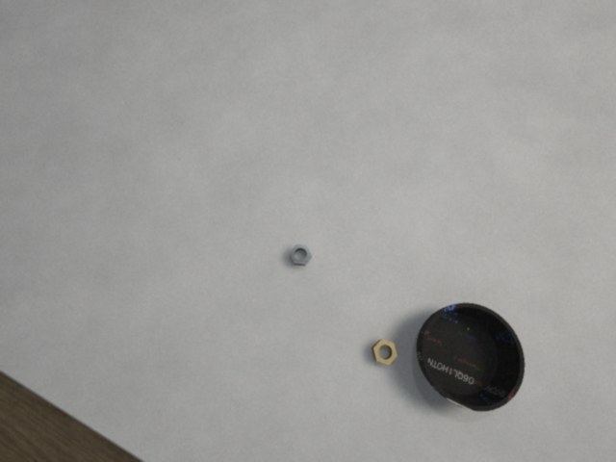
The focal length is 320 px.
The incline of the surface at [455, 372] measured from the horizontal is 0°.
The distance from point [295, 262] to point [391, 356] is 10.2 cm.
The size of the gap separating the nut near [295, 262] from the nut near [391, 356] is 8.2 cm.
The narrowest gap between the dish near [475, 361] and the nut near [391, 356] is 1.4 cm.
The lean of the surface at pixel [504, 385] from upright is 6°.
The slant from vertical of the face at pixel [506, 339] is 5°.
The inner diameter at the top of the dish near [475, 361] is 6.5 cm.
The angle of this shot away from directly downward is 17°.
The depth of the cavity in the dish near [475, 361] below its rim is 2.2 cm.
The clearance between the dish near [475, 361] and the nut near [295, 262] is 10.0 cm.
